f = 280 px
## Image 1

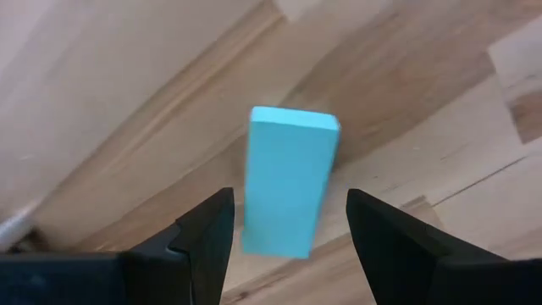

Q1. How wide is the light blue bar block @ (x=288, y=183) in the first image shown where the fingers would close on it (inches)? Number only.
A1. 1.2

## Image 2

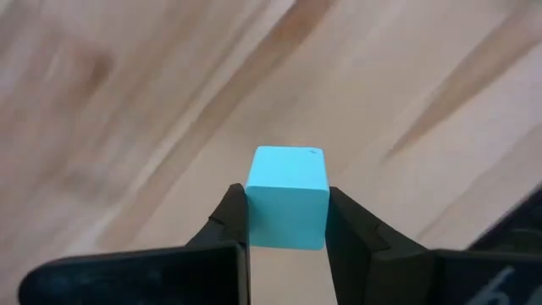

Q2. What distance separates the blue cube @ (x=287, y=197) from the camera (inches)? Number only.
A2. 3.8

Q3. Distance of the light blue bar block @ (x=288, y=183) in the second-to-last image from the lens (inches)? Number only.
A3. 3.9

